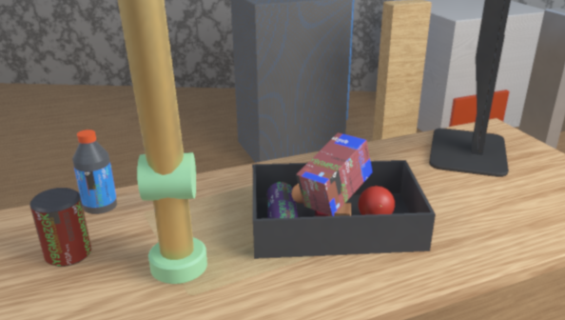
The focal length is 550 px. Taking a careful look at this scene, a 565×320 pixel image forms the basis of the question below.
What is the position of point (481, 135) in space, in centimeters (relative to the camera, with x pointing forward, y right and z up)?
(94.0, 34.4, 4.2)

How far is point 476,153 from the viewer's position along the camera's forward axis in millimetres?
1239

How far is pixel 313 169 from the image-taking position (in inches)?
36.34

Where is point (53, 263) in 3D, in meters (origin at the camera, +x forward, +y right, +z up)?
(0.899, -0.367, -0.166)

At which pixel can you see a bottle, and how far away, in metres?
[93,174], 1.011 metres

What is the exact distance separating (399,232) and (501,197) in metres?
0.307

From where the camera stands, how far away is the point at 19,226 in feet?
3.325

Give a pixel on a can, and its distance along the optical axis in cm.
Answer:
(61, 226), 86.9 cm

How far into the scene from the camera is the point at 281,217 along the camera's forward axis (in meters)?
0.926

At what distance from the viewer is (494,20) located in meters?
0.996

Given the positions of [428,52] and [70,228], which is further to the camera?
[428,52]

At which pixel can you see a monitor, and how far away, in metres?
(458, 142), 1.299 metres

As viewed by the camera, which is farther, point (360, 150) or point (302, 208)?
point (302, 208)

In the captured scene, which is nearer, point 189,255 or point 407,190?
point 189,255

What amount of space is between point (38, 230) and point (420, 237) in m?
0.615

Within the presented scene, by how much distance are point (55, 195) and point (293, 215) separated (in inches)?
15.07

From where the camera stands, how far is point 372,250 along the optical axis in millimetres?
920

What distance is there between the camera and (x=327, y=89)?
2548 mm

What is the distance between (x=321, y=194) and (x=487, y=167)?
1.549ft

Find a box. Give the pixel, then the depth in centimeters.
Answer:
(334, 173), 90.0 centimeters

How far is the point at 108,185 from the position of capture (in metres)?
1.039
